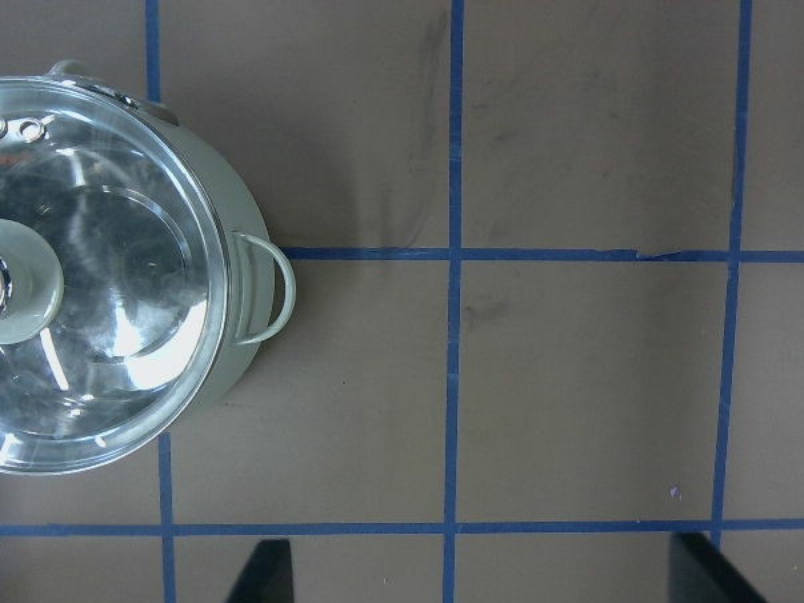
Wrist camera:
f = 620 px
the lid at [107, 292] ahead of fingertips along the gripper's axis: 9.5 inches
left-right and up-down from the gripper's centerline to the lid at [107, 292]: Left by 8.6 inches, up by 2.1 inches
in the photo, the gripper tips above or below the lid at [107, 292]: Below
